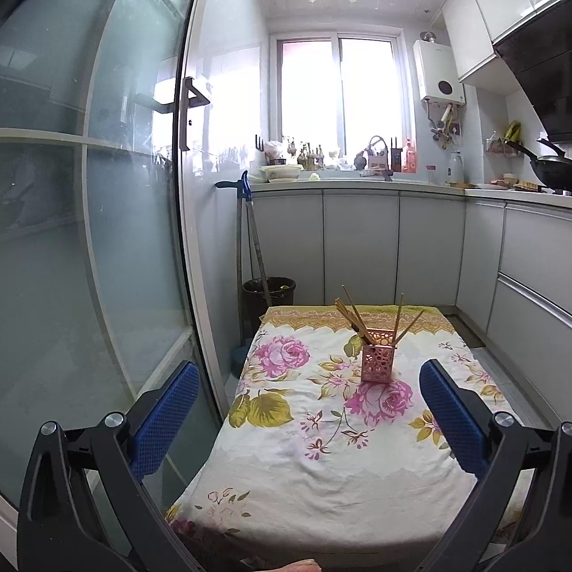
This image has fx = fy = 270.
1. If the pink holder near (378,356) were pushed sideways toward the image's nearest edge, would it go left or right?
right
2. If this photo were flipped top-to-bottom, on which side of centre would the pink holder near (378,356) be: right or left?
right
